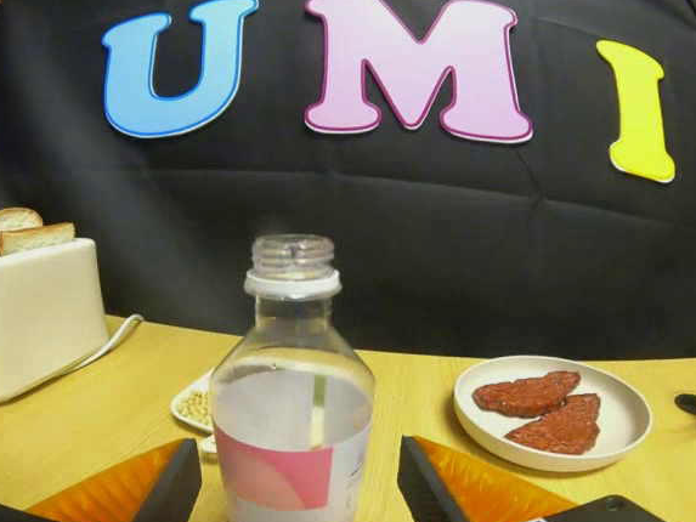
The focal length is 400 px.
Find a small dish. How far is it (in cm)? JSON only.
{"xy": [192, 401], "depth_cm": 33.3}
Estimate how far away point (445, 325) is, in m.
0.57
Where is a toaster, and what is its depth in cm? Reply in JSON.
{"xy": [16, 316], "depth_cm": 33.1}
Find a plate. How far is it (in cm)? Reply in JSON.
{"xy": [618, 427], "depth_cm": 25.5}
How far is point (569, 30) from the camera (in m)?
0.41
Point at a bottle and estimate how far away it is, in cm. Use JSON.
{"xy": [292, 414], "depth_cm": 11.3}
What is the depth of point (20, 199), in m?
0.69
